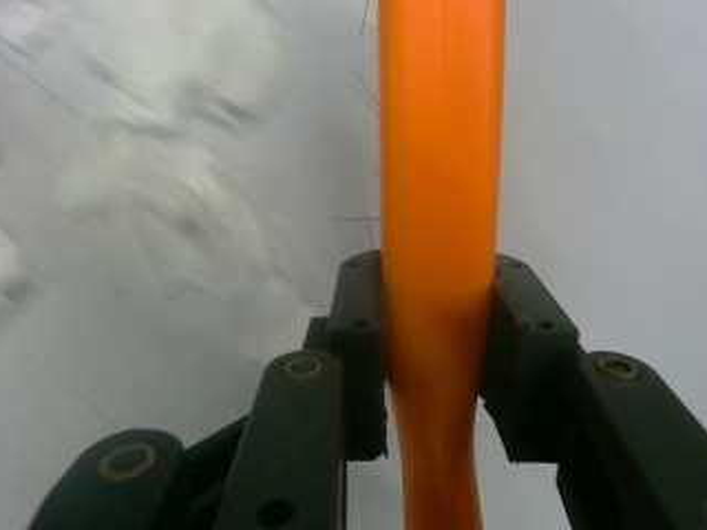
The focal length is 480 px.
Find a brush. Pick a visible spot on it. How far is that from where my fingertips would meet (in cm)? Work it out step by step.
Where the fingertips would meet: at (425, 292), depth ≈ 11.2 cm
Brush: at (442, 166), depth ≈ 8.2 cm
Ahead = object depth − fingertip depth = 8.2 − 11.2 = -3.0 cm
Right of the fingertips ≈ 0.1 cm
Down from the fingertips ≈ -2.3 cm
Straight-line distance = √(ahead² + right² + down²) = √((-3.0)² + 0.1² + (-2.3)²) = 3.8 cm
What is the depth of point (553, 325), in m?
0.08
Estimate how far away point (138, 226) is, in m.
0.20
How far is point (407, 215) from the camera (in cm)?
8.5
